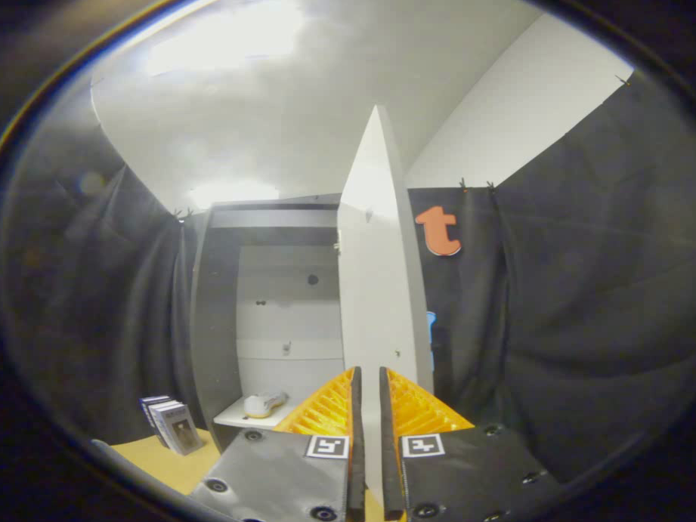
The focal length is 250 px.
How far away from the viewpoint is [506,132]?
37.97 inches

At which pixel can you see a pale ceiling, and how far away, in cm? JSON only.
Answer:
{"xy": [306, 100], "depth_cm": 145.0}

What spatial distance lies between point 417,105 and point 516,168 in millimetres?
1140

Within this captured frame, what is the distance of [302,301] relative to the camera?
804mm

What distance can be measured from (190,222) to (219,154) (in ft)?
3.695

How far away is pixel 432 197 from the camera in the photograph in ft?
3.665

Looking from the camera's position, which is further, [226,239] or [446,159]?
[446,159]

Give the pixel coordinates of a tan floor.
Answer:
[173,463]

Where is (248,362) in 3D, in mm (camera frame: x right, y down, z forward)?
(-331, 368, 693)

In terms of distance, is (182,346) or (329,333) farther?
(182,346)

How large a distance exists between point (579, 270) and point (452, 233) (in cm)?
58.0

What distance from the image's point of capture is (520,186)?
85.2 cm

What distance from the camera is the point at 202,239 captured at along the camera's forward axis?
20.73 inches

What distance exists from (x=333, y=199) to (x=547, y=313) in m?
0.842

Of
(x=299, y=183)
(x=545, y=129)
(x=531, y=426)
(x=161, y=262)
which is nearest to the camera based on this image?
(x=531, y=426)

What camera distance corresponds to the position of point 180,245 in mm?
1104

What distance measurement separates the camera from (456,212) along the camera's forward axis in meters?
1.054

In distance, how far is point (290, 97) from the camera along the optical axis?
4.541 feet

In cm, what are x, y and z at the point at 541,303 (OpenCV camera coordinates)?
(69.5, 17.2, 68.4)
